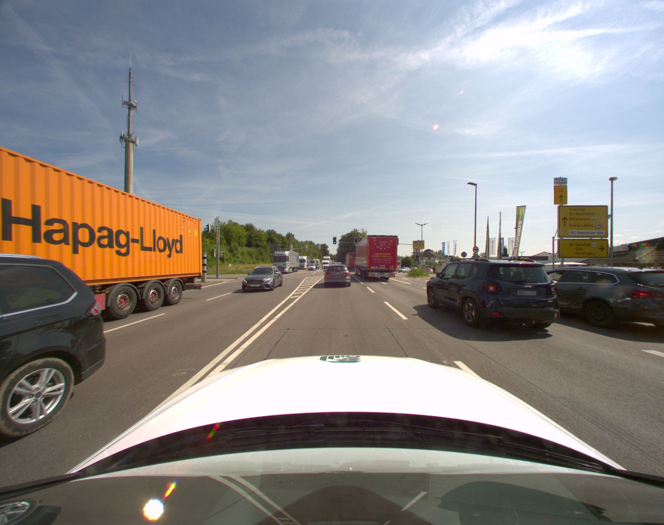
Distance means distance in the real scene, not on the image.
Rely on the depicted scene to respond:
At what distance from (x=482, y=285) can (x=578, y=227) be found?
1015 centimetres

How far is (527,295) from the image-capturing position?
509 cm

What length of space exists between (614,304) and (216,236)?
27065 millimetres

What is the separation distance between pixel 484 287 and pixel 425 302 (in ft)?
14.1

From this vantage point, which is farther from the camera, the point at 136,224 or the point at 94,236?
the point at 136,224

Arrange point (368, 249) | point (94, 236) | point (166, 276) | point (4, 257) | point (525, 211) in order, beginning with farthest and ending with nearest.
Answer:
point (525, 211) > point (368, 249) > point (166, 276) > point (94, 236) > point (4, 257)

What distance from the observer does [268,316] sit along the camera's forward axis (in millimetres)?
7332

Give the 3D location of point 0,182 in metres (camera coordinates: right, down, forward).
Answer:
(-6.62, -1.52, 4.88)

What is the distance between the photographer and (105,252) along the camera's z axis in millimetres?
7160

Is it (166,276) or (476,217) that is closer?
(166,276)

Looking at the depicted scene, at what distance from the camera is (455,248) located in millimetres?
59000

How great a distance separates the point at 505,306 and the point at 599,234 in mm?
11086

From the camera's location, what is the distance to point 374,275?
21315 mm

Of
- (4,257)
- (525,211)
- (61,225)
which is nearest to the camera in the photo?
(4,257)

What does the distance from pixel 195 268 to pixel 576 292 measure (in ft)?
47.6

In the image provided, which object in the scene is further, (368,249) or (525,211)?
(525,211)

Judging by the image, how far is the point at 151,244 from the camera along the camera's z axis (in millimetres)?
9095

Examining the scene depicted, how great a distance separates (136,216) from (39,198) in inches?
115

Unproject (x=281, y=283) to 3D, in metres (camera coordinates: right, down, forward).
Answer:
(-4.05, 1.65, 18.25)

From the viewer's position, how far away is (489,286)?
532 centimetres

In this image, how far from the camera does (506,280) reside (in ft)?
16.9

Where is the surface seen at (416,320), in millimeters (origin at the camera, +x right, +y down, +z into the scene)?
(2092, 1541, 6504)

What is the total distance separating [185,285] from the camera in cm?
1129
